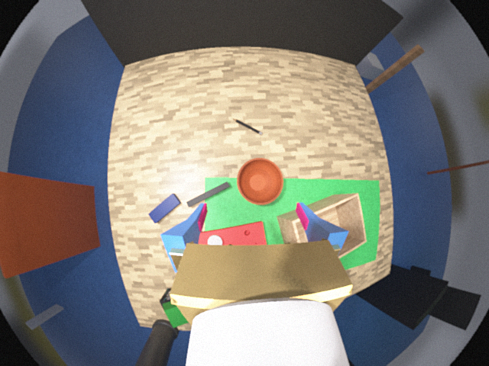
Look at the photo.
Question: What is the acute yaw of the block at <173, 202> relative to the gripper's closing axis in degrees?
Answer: 39 deg.

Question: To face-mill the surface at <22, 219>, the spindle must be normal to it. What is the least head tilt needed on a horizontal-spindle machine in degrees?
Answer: 0 deg.

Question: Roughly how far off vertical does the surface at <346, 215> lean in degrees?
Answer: 0 deg.

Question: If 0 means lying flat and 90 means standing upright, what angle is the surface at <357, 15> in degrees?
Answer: 90 deg.

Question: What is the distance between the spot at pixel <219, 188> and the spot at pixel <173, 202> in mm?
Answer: 126 mm.

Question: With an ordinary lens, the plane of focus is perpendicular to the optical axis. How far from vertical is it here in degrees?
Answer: 82 deg.

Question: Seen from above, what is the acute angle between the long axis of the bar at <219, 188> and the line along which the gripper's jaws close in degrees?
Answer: 27 deg.

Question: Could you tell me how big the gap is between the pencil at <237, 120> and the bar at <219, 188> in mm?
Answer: 159 mm.

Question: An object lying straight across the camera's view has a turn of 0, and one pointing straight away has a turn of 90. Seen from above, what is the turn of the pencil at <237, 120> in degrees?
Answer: 28 deg.

